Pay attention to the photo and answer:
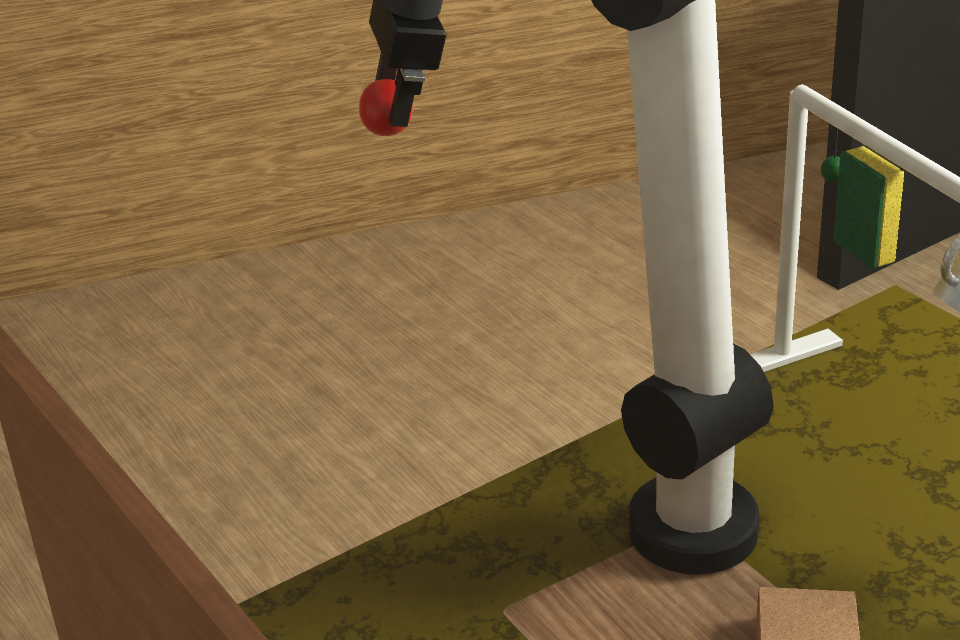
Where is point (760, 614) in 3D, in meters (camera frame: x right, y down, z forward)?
(0.268, 0.282, 1.480)

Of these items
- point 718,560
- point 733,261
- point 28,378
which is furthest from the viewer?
point 733,261

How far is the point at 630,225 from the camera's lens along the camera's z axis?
3740 mm

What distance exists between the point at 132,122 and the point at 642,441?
2.203 metres

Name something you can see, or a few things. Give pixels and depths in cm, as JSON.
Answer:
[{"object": "sponge", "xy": [868, 206], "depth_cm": 161.3}]

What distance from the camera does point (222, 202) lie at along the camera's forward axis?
3.631m

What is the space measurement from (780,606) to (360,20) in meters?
2.298

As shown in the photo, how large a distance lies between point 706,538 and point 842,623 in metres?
0.177

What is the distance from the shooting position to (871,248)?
162.9 cm

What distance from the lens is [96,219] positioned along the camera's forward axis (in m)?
3.559

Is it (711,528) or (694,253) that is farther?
(711,528)

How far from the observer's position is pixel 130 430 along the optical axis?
3.134m

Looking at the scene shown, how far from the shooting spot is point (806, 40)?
3.882m

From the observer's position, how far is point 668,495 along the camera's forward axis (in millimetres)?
1587

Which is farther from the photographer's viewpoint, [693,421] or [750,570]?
[750,570]

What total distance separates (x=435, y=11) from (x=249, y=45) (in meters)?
1.863

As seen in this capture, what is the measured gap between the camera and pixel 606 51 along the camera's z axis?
373.0cm

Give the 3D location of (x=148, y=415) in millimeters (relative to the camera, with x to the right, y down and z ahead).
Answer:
(-680, 196, 3175)
